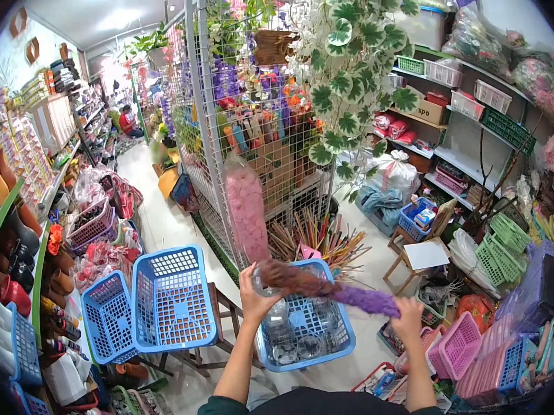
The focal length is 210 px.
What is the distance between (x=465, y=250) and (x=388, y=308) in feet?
4.171

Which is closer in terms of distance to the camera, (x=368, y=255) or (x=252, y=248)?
(x=252, y=248)

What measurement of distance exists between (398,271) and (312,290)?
1602mm

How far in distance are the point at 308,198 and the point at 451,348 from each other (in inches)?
56.26

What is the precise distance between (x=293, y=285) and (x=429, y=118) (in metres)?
2.094

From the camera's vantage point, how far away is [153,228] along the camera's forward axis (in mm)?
2020

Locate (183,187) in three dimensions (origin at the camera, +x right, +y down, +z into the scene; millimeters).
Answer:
(-768, -167, 1620)

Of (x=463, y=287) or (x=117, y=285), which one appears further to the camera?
(x=463, y=287)

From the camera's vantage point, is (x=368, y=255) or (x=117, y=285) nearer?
(x=117, y=285)

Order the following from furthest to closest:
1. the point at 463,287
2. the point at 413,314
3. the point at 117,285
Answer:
the point at 463,287, the point at 117,285, the point at 413,314

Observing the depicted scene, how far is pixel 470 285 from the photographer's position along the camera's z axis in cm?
100.5

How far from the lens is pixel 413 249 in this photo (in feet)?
4.138

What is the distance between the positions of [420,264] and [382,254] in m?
0.556

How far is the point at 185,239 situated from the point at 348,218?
1.611 m

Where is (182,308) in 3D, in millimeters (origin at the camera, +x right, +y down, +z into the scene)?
(-372, 399, 712)

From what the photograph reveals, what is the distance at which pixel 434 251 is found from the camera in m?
1.221

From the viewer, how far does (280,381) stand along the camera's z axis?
104.1 centimetres

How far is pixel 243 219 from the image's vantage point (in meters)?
0.880

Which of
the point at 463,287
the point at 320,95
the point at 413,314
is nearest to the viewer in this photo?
the point at 413,314

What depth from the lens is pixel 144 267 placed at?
771 mm

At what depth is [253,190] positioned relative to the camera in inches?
33.58

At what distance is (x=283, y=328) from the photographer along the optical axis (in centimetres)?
68.1

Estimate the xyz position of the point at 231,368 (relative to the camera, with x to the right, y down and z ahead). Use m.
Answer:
(-0.102, 0.359, 0.364)
